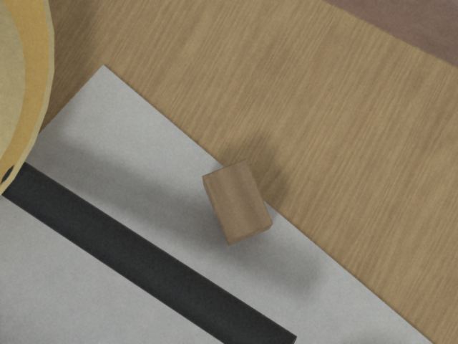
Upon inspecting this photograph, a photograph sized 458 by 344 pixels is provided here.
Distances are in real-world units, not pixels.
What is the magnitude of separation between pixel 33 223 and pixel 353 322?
0.192m

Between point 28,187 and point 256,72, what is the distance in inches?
5.95

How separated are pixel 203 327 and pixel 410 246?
141mm

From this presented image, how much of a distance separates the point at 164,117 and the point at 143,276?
0.111 meters

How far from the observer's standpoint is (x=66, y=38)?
0.438 meters

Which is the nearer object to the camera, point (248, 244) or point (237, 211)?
point (237, 211)

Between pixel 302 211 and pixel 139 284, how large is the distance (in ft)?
0.369

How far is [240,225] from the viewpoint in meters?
0.383

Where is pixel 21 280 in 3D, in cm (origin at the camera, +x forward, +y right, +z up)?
(41.0, -11.8, -6.2)

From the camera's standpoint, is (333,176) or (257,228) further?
(333,176)

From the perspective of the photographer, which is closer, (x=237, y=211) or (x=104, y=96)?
(x=237, y=211)

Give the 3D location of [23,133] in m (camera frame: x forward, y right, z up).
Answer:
(0.399, -0.114, 0.021)

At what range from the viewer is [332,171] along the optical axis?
0.425 meters

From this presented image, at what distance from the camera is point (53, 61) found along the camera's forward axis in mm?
389

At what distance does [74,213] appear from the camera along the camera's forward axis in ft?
1.205

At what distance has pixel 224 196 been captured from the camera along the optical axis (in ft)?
1.265

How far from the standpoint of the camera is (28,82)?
1.383 ft

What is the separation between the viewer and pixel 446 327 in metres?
0.410

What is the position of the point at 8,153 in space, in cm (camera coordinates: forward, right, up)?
(41.0, -12.6, 1.0)

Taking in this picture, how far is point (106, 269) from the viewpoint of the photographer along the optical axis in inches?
16.21

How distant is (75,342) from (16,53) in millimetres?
174

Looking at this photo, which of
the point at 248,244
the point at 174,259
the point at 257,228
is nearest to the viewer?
the point at 174,259

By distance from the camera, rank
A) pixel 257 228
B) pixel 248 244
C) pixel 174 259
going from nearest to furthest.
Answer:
pixel 174 259 < pixel 257 228 < pixel 248 244
